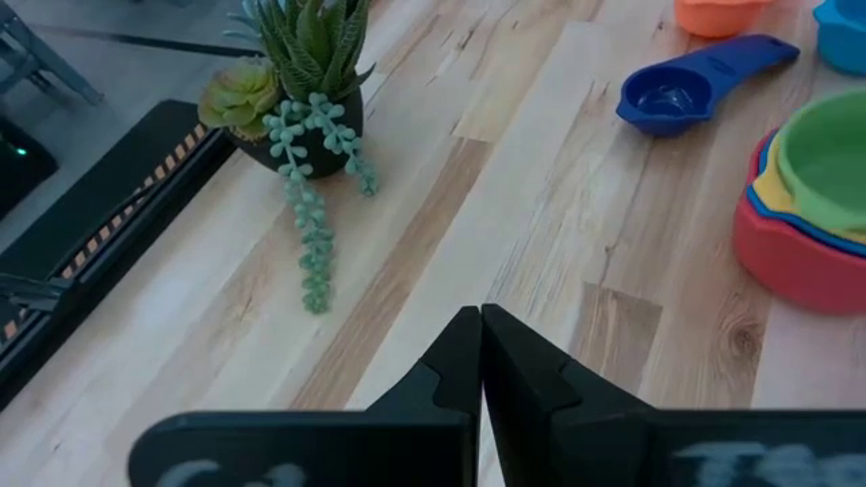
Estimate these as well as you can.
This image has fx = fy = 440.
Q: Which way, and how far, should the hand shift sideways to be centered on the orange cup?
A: right: 0.193 m
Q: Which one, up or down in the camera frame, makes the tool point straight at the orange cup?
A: up
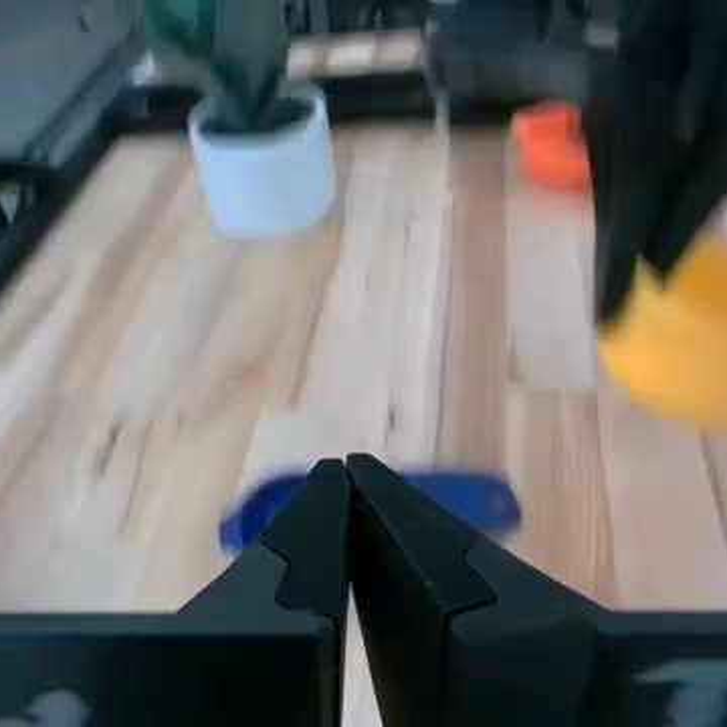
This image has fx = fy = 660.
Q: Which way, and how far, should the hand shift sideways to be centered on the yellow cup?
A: right: 0.134 m
